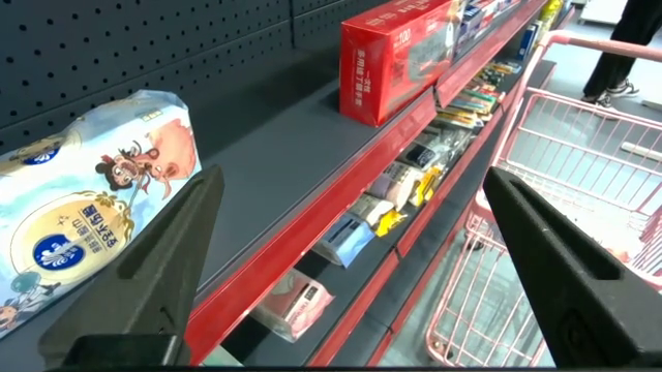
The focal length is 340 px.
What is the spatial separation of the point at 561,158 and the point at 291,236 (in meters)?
1.934

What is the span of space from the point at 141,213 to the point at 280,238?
125 millimetres

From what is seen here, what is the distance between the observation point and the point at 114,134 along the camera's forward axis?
0.263 m

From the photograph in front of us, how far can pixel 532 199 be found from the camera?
108mm

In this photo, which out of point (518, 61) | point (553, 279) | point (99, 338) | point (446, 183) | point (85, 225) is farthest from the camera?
point (518, 61)

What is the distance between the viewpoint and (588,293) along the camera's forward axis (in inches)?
3.05

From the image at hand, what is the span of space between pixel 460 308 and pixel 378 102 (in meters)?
1.061

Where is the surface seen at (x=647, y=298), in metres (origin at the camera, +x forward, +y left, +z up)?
(0.075, -0.072, -0.024)

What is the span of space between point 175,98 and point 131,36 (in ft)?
0.782

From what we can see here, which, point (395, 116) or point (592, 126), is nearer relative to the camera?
point (395, 116)

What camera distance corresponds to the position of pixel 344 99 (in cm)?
46.8

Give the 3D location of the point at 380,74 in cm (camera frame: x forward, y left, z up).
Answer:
(40.8, -6.3, 14.1)

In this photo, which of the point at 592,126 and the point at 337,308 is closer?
the point at 337,308

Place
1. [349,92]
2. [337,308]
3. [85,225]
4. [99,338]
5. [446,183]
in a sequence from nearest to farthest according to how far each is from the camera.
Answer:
1. [99,338]
2. [85,225]
3. [349,92]
4. [337,308]
5. [446,183]

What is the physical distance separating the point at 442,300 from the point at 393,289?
0.164 meters

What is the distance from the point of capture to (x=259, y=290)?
317mm

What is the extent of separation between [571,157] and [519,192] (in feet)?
6.805

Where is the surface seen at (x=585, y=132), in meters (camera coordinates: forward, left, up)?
(1.961, -1.511, 0.344)

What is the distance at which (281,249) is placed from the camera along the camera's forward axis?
330 mm

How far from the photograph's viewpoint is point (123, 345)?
6.5cm

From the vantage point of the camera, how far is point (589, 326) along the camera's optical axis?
7.7cm

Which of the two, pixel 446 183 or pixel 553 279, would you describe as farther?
pixel 446 183

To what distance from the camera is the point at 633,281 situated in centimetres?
8.0
